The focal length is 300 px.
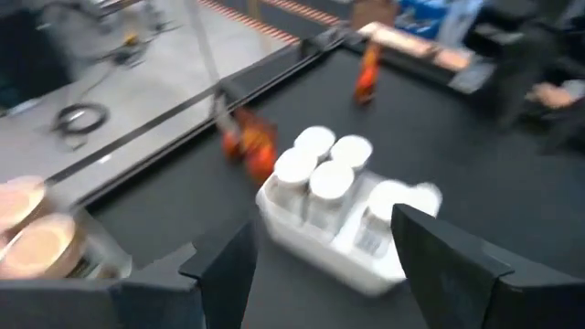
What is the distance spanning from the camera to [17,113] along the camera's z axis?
179.2 centimetres

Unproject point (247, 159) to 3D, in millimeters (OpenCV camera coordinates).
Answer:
(-76, -13, 473)

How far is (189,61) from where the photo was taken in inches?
89.57

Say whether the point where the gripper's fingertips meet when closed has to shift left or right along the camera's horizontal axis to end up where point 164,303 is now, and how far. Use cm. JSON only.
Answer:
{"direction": "left", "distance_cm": 3.1}

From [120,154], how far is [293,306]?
1.606 metres

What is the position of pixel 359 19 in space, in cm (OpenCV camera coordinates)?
(51.2, -117.1, 232.9)

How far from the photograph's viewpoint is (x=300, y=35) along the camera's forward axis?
8.542ft

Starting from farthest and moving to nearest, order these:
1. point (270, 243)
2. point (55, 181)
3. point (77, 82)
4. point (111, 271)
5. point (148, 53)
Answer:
1. point (148, 53)
2. point (77, 82)
3. point (55, 181)
4. point (270, 243)
5. point (111, 271)

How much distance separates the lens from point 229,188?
46.4 centimetres

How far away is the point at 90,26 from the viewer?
2542 mm

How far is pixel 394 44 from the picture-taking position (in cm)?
77.1

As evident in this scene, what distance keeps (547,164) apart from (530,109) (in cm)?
12.8

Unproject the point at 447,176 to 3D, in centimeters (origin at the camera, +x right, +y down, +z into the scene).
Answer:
(25.9, 1.6, 50.0)

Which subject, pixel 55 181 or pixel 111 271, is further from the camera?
pixel 55 181

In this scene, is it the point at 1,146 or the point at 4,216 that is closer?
the point at 4,216

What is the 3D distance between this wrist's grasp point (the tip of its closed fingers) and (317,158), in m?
0.257

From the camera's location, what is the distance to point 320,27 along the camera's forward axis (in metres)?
2.709

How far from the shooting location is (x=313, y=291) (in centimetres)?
37.0

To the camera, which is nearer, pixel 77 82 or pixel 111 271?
pixel 111 271

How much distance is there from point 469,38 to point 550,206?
35.3 cm

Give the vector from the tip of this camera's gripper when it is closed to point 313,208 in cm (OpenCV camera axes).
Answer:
(1.1, 2.8, 23.2)

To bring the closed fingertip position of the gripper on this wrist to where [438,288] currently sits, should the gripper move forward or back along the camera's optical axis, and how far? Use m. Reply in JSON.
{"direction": "back", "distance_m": 0.033}

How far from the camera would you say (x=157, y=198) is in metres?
0.443

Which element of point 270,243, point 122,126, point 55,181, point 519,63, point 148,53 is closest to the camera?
point 519,63

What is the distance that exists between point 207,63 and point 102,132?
0.923m

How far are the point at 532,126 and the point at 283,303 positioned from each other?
0.590 meters

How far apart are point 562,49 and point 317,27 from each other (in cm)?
272.9
